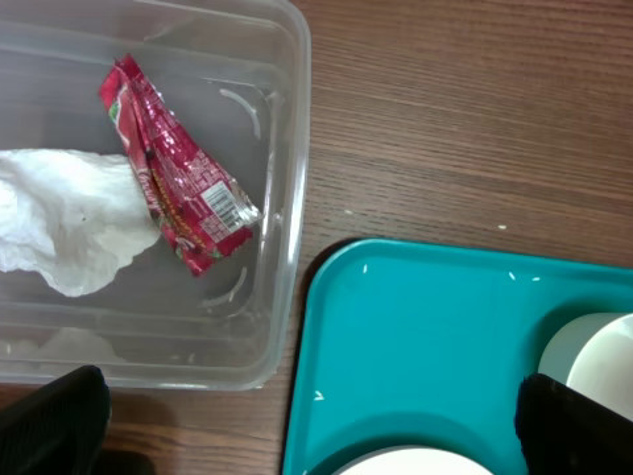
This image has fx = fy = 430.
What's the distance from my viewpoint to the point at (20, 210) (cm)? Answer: 23.9 cm.
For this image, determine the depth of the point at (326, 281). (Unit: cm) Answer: 30.4 cm.
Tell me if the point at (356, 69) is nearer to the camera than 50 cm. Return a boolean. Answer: True
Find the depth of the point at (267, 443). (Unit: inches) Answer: 12.2 in.
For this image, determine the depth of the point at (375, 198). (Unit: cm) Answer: 31.3 cm.
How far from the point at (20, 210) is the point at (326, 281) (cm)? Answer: 19.2 cm.
